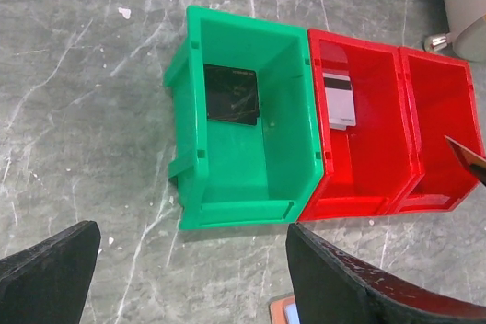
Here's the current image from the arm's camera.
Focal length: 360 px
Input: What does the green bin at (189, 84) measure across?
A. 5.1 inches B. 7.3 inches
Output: A.
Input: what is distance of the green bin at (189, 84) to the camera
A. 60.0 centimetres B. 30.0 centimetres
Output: B.
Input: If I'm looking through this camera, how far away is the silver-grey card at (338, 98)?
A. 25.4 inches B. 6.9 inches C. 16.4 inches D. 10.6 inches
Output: C.
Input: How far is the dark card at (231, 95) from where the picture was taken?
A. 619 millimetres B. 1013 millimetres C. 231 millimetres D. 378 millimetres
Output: D.
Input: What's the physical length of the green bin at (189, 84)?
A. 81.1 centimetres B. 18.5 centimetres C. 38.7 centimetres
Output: B.
